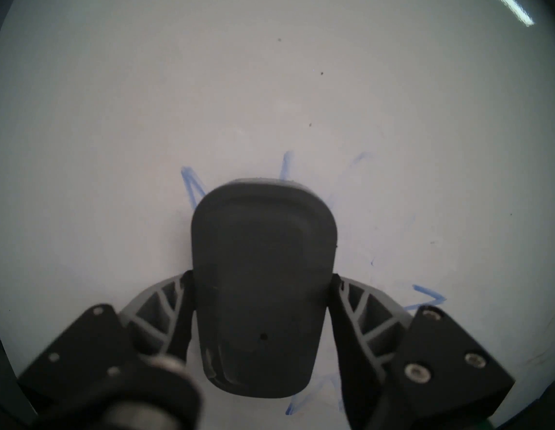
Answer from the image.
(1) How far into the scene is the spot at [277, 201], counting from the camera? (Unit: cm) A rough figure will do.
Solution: 9
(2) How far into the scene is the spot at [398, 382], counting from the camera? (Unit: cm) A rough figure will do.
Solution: 5
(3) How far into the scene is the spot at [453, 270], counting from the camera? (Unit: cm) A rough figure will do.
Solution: 12
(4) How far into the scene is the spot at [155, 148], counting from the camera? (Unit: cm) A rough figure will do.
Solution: 10
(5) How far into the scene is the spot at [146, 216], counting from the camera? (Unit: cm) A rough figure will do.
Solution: 11
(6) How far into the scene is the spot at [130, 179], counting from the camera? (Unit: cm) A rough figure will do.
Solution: 11
